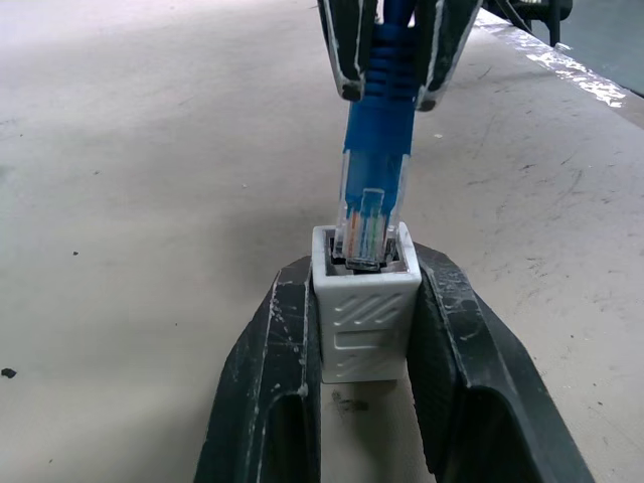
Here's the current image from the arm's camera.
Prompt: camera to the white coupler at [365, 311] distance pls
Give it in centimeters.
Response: 7.8cm

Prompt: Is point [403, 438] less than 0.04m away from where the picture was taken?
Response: no

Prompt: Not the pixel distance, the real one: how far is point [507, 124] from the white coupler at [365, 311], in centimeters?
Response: 13.5cm

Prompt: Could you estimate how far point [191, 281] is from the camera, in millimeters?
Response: 114mm

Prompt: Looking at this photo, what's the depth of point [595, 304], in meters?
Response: 0.105m

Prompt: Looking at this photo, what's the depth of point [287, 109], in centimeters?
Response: 18.6cm

